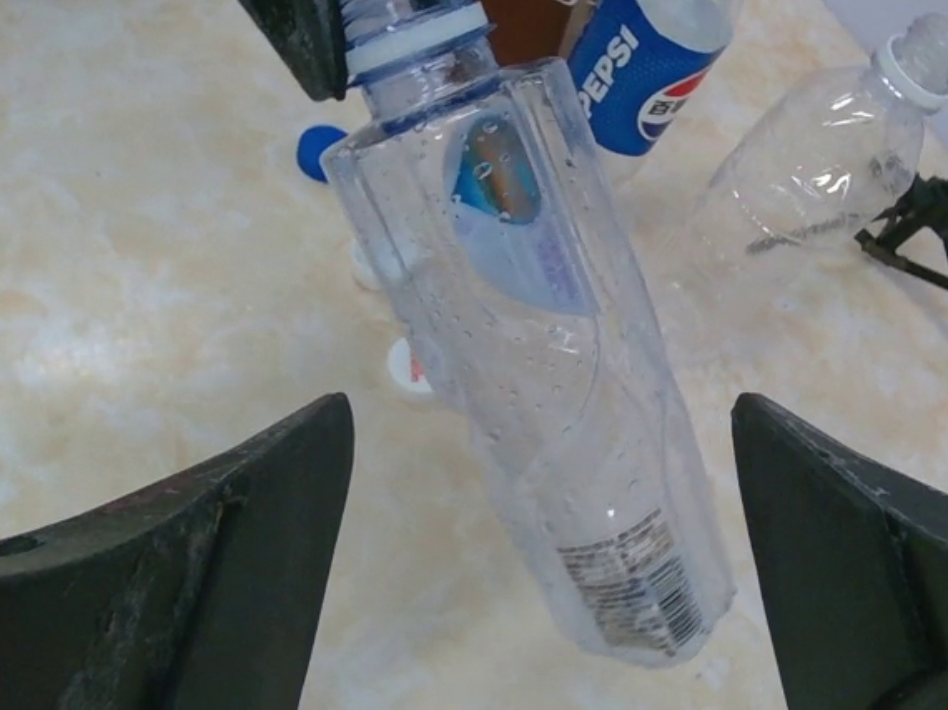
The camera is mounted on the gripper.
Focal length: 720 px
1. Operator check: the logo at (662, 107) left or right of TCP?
right
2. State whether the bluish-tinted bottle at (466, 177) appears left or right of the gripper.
left
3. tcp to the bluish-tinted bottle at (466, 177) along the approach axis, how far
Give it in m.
0.028 meters
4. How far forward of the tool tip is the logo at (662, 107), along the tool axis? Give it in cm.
22.1 centimeters
